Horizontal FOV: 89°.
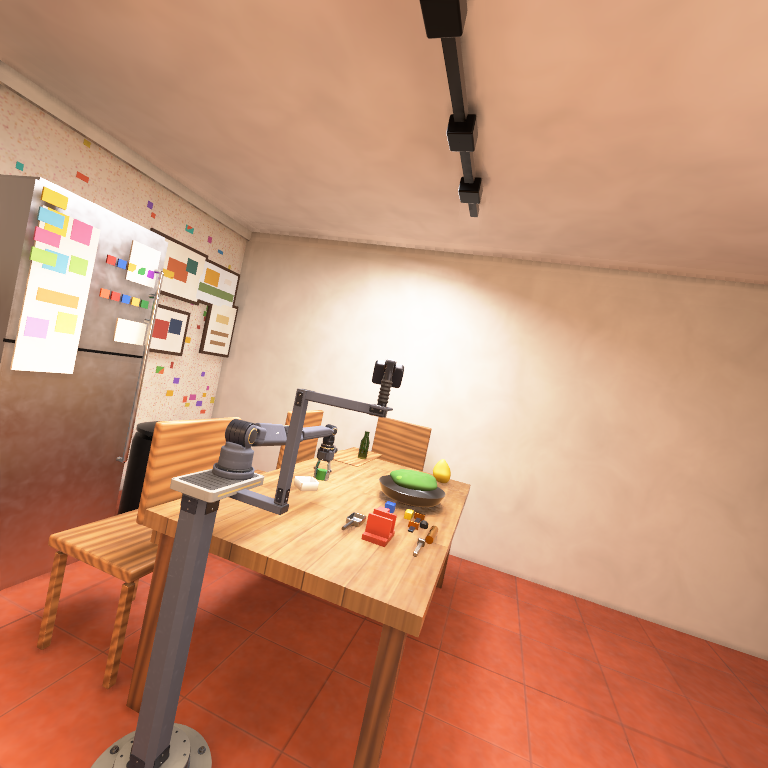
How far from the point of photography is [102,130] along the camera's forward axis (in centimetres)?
260.1

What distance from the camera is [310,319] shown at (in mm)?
3910

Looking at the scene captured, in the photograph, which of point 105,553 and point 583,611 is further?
point 583,611

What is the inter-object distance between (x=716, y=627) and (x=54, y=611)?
409.8 cm

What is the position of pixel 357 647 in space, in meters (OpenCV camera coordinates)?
(-0.139, 1.377, 2.023)

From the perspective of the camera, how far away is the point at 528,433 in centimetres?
326.9

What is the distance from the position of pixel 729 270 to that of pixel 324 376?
3.308 meters

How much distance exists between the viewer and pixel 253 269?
413.3cm

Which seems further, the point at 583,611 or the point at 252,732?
the point at 583,611

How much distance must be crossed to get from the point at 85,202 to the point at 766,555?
15.749 ft

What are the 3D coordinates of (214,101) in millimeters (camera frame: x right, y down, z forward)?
(-893, -1489, 2040)

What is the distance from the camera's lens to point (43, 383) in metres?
1.893

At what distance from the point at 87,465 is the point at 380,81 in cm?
247.4

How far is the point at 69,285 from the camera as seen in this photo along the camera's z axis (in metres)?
1.891

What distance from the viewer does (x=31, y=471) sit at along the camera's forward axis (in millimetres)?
1922

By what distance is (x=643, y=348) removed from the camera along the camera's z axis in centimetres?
305.1

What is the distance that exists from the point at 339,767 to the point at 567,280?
11.024ft

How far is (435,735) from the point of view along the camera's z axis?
1.606 metres

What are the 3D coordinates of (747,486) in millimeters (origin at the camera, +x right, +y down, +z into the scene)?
(2650, 747, 2822)

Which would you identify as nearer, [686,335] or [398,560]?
[398,560]

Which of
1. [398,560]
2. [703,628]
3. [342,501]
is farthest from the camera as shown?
[703,628]

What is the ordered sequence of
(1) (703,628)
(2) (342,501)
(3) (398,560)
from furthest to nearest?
(1) (703,628), (2) (342,501), (3) (398,560)

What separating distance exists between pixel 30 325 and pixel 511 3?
7.524ft
